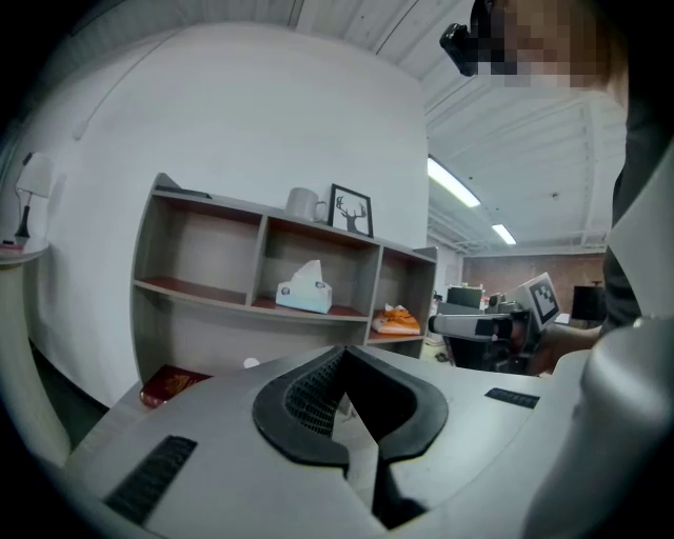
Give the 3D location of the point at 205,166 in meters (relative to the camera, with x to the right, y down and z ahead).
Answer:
(-0.426, -0.321, 0.359)

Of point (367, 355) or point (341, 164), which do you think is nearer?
point (367, 355)

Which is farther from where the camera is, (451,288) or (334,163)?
(451,288)

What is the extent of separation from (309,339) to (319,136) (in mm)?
736

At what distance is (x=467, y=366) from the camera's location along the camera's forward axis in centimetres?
17.9

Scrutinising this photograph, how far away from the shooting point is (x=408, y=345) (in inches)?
22.41

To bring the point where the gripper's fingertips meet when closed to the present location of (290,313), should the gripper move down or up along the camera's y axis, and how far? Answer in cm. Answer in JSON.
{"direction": "down", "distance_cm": 4.8}

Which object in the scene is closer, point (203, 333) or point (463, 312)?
point (203, 333)

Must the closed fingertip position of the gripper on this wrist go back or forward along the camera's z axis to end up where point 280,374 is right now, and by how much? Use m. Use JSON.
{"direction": "back", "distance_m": 0.045}

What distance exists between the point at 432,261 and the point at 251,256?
59.2 cm

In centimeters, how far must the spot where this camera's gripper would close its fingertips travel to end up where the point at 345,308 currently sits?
39.2

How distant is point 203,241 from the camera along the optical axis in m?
0.370

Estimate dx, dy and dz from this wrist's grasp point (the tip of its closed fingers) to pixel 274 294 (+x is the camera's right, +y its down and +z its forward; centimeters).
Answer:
(-20.9, 2.4, 34.4)

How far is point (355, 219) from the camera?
49.7cm

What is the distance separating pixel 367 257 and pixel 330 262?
12.1 cm

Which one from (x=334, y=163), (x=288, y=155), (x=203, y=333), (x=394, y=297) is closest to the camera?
(x=203, y=333)

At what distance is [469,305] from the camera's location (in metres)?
2.036

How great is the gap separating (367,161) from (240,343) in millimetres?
798

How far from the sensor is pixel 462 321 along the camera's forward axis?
161 millimetres

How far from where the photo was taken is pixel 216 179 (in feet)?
1.233

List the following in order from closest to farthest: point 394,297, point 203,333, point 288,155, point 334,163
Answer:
point 203,333, point 288,155, point 334,163, point 394,297

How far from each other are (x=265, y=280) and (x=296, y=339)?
0.696 feet

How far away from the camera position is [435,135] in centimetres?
134.4

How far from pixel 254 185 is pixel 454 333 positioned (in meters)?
0.586

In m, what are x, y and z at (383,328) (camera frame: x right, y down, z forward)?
(0.139, 0.198, 0.494)

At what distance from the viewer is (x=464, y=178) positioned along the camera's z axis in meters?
1.849

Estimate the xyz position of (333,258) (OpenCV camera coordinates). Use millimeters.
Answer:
(-27, -34, 524)
